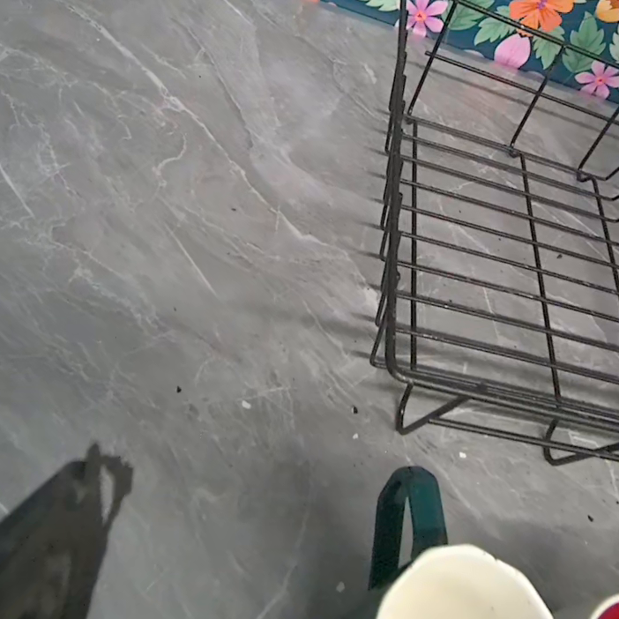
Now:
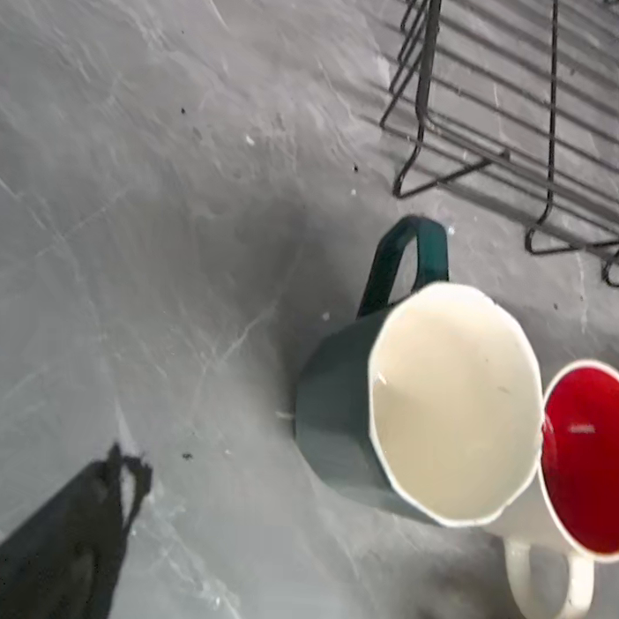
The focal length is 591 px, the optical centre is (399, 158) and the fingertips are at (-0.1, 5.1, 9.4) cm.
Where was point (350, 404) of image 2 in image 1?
out of view
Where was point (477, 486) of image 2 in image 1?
out of view
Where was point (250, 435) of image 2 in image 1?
out of view
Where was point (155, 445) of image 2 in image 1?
out of view
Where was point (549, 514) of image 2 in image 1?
out of view
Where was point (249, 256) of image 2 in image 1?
[254, 534]
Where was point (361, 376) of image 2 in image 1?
out of view
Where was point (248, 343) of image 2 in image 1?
out of view
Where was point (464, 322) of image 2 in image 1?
[475, 581]
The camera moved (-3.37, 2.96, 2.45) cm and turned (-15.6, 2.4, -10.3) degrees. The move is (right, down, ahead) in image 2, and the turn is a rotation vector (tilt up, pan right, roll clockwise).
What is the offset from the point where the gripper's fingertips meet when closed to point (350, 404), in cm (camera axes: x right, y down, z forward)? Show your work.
In image 1: out of view, so can't triangulate
Depth by eye ~ 22.6 cm
Right of the camera ~ -1.8 cm
Down from the camera ~ 8.8 cm
Offset = (right, down, depth) - fingertips = (-1.8, 8.8, 22.6) - (-0.1, 5.1, 9.4) = (-1.7, 3.7, 13.2) cm
Is that point where the fingertips would close? no
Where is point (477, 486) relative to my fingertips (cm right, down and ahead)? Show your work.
In image 1: out of view, so can't triangulate
Depth by eye ~ 23.9 cm
Right of the camera ~ 3.2 cm
Down from the camera ~ 12.4 cm
Offset = (right, down, depth) - fingertips = (3.2, 12.4, 23.9) - (-0.1, 5.1, 9.4) = (3.3, 7.3, 14.5) cm
Is that point where the fingertips would close? no
